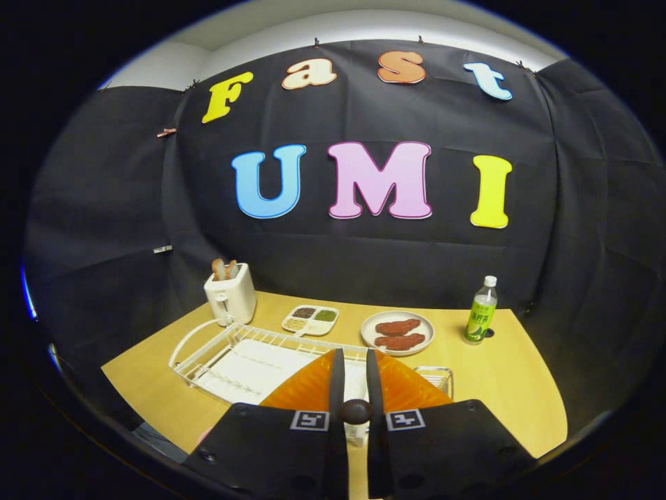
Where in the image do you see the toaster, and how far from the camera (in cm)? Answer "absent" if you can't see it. [230, 295], 59.3 centimeters
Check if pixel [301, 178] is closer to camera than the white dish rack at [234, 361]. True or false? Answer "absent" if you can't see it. false
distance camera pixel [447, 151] 63.6 centimeters
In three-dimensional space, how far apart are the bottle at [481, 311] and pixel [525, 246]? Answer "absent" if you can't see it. 48.8 centimeters
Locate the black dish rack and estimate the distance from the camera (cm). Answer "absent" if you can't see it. absent
